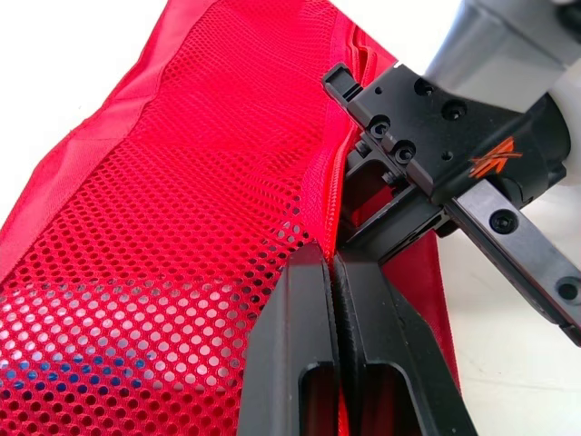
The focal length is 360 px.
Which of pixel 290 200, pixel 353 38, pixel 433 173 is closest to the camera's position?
pixel 433 173

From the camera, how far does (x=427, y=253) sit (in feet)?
0.496

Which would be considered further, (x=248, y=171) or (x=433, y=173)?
(x=248, y=171)

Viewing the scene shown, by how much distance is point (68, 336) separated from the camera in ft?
0.376

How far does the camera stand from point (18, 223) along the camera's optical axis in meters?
0.155

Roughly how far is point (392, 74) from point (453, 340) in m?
0.102

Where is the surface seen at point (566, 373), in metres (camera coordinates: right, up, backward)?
(0.104, -0.058, -0.135)

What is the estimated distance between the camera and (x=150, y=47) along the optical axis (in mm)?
236

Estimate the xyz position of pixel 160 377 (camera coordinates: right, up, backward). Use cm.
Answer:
(-3.9, -4.6, -10.5)

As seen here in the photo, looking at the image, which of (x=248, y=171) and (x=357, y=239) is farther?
(x=248, y=171)

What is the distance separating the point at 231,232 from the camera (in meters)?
0.130

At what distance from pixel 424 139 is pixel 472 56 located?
0.028 meters

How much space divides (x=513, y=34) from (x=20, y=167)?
209mm

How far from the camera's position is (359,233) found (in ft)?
0.362

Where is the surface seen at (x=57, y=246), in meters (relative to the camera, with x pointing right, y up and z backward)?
(-0.090, -0.010, -0.136)

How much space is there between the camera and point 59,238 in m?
0.136

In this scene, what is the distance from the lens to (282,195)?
13.8 centimetres

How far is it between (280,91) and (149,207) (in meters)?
0.095

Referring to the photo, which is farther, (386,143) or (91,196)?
(91,196)

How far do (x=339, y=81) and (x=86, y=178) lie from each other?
0.115 m

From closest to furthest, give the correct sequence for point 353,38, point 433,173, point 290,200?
point 433,173 < point 290,200 < point 353,38

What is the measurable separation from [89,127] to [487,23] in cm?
19.4

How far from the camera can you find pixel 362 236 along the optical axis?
4.30 inches
